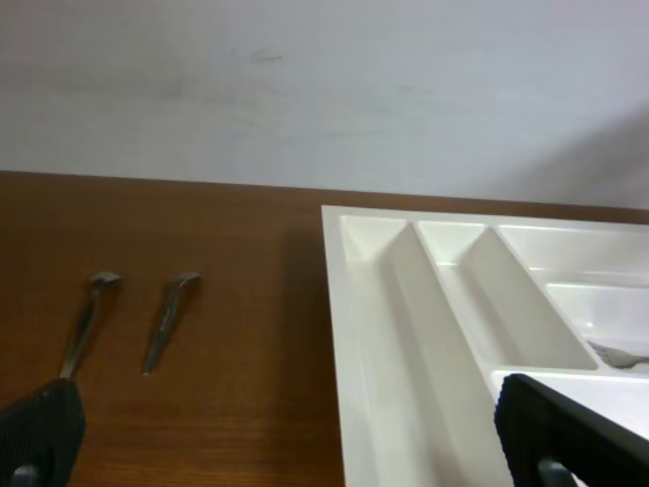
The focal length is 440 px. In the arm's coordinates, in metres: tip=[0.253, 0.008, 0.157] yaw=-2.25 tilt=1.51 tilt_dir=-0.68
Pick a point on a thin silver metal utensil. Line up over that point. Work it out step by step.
Thin silver metal utensil: pixel (104, 279)
Going straight down, the gripper lands: below the picture
Error right in the picture ≈ -0.166 m
Error up in the picture ≈ 0.271 m
Picture right, in the arm's axes = (cos(yaw), sin(yaw)) = (cos(-2.25), sin(-2.25)) = (-0.628, -0.778)
Picture up, in the arm's axes = (-sin(yaw), cos(yaw)) = (0.778, -0.628)
Move = error right · picture right + error up · picture up = -0.166 · (-0.628, -0.778) + 0.271 · (0.778, -0.628) = (0.315, -0.041) m
Target = tip + move = (0.253, 0.008) + (0.315, -0.041) = (0.568, -0.033) m
Distance to move = √(0.315² + (-0.041)²) = 0.318 m
Lined up to begin with (within 0.02 m)? 0.318 ≥ 0.02, so no
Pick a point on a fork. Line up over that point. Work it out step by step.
Fork: pixel (630, 359)
Going straight down, the gripper lands: below the picture
Error right in the picture ≈ 0.288 m
Error up in the picture ≈ 0.196 m
Picture right, in the arm's axes = (cos(yaw), sin(yaw)) = (cos(-2.25), sin(-2.25)) = (-0.628, -0.778)
Picture up, in the arm's axes = (-sin(yaw), cos(yaw)) = (0.778, -0.628)
Move = error right · picture right + error up · picture up = 0.288 · (-0.628, -0.778) + 0.196 · (0.778, -0.628) = (-0.028, -0.347) m
Target = tip + move = (0.253, 0.008) + (-0.028, -0.347) = (0.225, -0.339) m
Distance to move = √((-0.028)² + (-0.347)²) = 0.348 m
Lined up to begin with (within 0.02 m)? 0.348 ≥ 0.02, so no
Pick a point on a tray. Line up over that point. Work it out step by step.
Tray: pixel (476, 296)
Going straight down, the gripper lands: below the picture
Error right in the picture ≈ 0.190 m
Error up in the picture ≈ 0.281 m
Picture right, in the arm's axes = (cos(yaw), sin(yaw)) = (cos(-2.25), sin(-2.25)) = (-0.628, -0.778)
Picture up, in the arm's axes = (-sin(yaw), cos(yaw)) = (0.778, -0.628)
Move = error right · picture right + error up · picture up = 0.190 · (-0.628, -0.778) + 0.281 · (0.778, -0.628) = (0.099, -0.324) m
Target = tip + move = (0.253, 0.008) + (0.099, -0.324) = (0.352, -0.316) m
Distance to move = √(0.099² + (-0.324)²) = 0.339 m
Lined up to begin with (within 0.02 m)? 0.339 ≥ 0.02, so no
